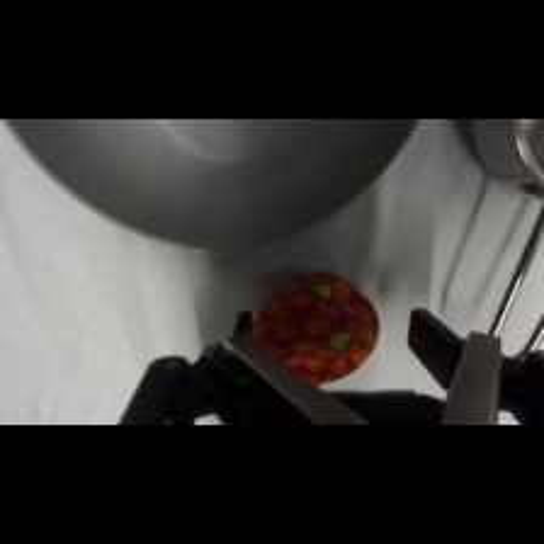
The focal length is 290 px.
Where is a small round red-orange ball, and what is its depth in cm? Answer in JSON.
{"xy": [316, 329], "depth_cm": 15.3}
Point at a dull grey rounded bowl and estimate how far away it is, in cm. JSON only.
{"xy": [219, 176], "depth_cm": 16.5}
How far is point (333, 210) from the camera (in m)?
0.12
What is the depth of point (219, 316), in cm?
19.9
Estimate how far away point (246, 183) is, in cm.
16.3
